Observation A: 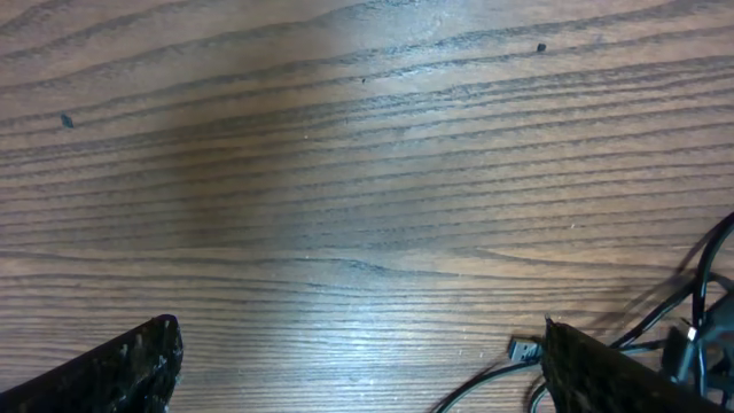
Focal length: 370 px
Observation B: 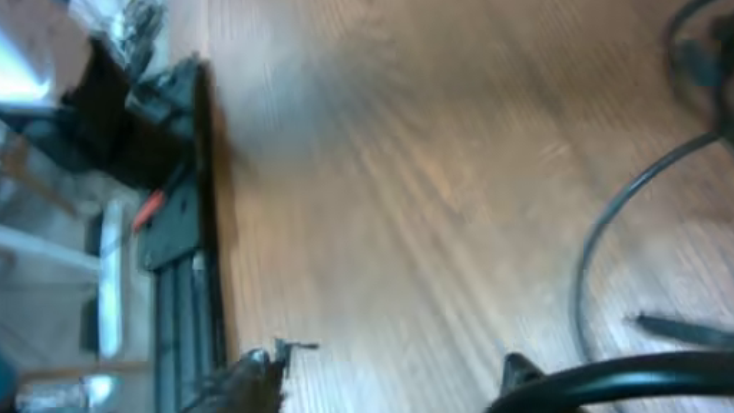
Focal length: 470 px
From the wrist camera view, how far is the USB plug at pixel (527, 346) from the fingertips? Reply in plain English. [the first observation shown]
Straight-line range from the fingertips to the USB plug at pixel (527, 346): 15.8 cm.
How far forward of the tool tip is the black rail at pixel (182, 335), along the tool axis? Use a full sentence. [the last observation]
The approach depth from the fingertips to the black rail at pixel (182, 335) is about 20.9 cm.
